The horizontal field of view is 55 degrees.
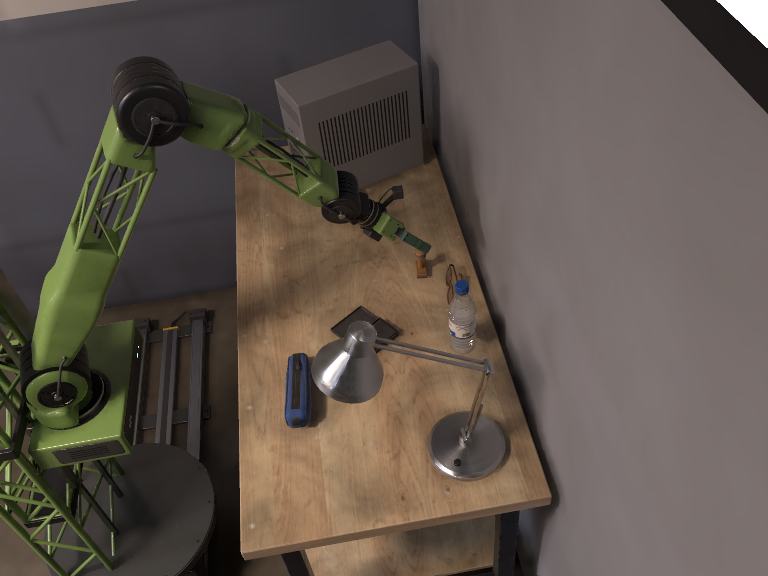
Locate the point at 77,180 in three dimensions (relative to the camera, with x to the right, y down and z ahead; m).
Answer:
(-1.092, -0.383, 2.620)

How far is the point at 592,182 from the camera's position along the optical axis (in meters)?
1.029

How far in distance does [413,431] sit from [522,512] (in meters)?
0.557

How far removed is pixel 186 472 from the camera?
2209 millimetres

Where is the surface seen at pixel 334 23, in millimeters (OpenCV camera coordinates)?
(-158, -845, 2349)

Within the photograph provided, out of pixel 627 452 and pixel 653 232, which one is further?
pixel 627 452

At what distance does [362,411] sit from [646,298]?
92.3 cm

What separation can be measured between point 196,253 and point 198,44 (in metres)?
0.896

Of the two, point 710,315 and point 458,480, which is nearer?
point 710,315

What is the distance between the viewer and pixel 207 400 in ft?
8.890

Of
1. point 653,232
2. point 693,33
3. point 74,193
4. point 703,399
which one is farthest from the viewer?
point 74,193

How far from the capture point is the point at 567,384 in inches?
52.62

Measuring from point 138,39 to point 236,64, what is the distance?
1.006 ft

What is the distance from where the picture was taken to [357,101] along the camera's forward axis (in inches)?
80.66

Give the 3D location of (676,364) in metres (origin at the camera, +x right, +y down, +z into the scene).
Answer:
(0.339, 0.089, 0.853)

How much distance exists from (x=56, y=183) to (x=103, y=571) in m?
1.355

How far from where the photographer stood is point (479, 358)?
1.783 metres

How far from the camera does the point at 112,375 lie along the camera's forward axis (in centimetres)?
175.4

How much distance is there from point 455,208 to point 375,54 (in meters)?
0.519

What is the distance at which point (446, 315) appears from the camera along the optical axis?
1887 mm

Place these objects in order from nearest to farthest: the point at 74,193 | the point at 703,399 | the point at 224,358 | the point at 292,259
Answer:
1. the point at 703,399
2. the point at 292,259
3. the point at 74,193
4. the point at 224,358

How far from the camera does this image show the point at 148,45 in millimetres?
2309

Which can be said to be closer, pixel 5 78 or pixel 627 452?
pixel 627 452
